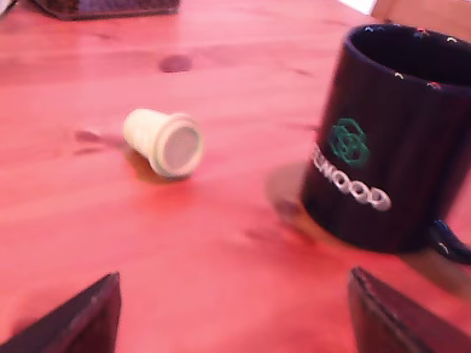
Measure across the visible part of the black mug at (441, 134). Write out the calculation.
True size ≈ 11.5 cm
Endpoints: (406, 252), (468, 44)
Size in the image = √((468 - 406)² + (252 - 44)²) = 217 px
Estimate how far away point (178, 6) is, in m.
0.561
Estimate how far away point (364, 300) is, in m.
0.116
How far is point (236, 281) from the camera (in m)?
0.252
